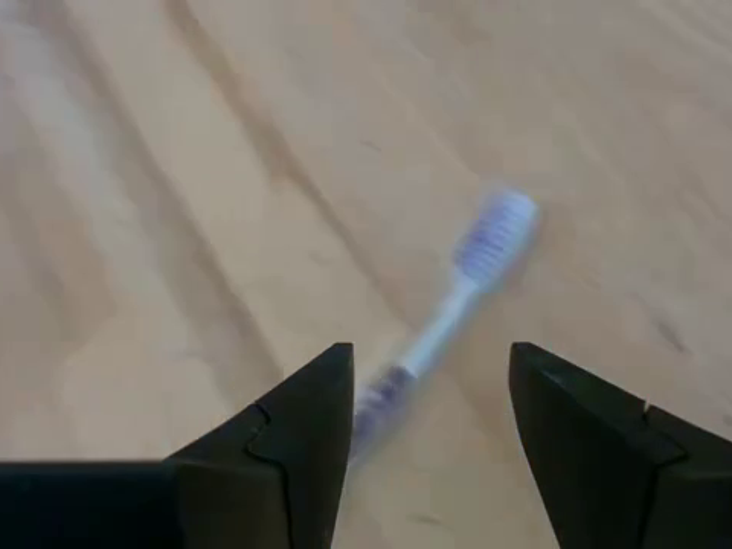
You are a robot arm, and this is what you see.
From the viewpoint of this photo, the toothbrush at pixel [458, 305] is 16 cm away.
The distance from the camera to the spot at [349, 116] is 19 cm.
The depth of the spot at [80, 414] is 21 cm.
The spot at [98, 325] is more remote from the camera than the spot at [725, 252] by 7 cm.
